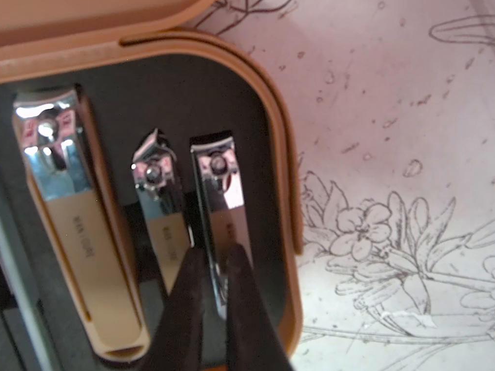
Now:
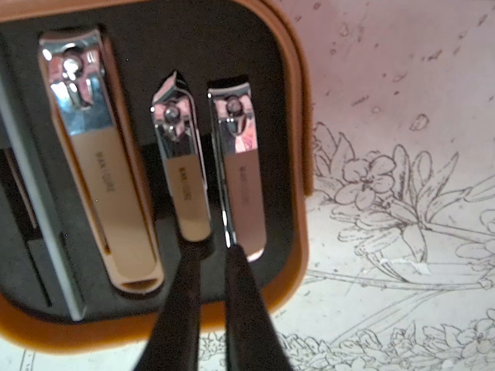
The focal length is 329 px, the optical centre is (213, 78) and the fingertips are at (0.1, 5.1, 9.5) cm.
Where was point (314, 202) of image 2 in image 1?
[308, 255]
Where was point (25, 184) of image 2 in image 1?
out of view
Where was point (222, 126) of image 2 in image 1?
[206, 183]
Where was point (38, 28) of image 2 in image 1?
[13, 90]
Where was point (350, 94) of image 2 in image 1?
[339, 141]
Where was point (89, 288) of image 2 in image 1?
[69, 358]
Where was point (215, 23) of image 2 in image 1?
[194, 80]
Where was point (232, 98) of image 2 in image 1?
[216, 154]
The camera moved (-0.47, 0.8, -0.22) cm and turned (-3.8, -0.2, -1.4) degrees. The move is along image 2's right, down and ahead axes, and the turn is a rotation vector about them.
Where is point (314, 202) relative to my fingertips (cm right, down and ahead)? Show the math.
Match in image 1: (308, 255)
Lens distortion: small, but non-square pixels can throw off triangulation
Depth by eye ≈ 12.0 cm
Right of the camera ≈ 3.7 cm
Down from the camera ≈ 4.2 cm
From the fingertips = (right, down, depth) − fingertips = (3.7, 4.2, 12.0) − (0.1, 5.1, 9.5) = (3.6, -0.9, 2.5) cm
If I closed now, would that point be between the fingertips? no
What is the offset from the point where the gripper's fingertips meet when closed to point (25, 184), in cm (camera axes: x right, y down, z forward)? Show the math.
Match in image 1: out of view, so can't triangulate
Depth by eye ≈ 9.5 cm
Right of the camera ≈ -5.4 cm
Down from the camera ≈ 2.9 cm
From the fingertips = (right, down, depth) − fingertips = (-5.4, 2.9, 9.5) − (0.1, 5.1, 9.5) = (-5.5, -2.2, 0.0) cm
If I closed now, would that point be between the fingertips? no
